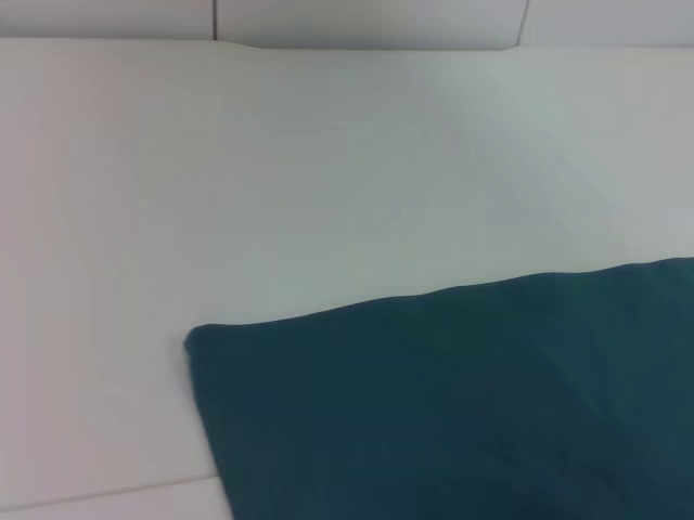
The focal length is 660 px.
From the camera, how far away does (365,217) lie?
49.3cm

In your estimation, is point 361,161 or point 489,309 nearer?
point 489,309

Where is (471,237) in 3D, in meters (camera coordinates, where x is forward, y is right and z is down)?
(0.483, 0.096, -0.019)

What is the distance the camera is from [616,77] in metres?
0.788

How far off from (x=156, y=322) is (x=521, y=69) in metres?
0.571

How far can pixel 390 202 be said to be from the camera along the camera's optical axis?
1.684 feet

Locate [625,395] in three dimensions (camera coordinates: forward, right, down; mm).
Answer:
(368, 158, 73)

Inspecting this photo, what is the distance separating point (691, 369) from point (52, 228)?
41.0 centimetres

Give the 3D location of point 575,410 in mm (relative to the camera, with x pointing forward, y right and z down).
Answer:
(357, 126, 79)

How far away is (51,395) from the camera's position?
0.333 metres

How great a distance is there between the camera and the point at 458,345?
38.8cm

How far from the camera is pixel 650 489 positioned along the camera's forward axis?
0.319m

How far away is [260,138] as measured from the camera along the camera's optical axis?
576 millimetres

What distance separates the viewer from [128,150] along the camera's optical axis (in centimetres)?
53.7

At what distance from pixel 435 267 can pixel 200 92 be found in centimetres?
32.1

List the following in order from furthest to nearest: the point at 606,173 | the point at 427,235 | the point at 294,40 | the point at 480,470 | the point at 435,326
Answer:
the point at 294,40, the point at 606,173, the point at 427,235, the point at 435,326, the point at 480,470

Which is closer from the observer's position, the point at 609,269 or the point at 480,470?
the point at 480,470

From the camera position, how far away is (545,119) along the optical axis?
668mm

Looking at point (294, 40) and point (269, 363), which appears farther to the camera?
point (294, 40)

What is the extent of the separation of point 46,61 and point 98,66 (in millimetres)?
50

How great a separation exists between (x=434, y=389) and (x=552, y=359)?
3.14 inches

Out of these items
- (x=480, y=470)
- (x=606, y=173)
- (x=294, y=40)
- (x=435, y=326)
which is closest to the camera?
(x=480, y=470)

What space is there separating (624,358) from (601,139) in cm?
31.8
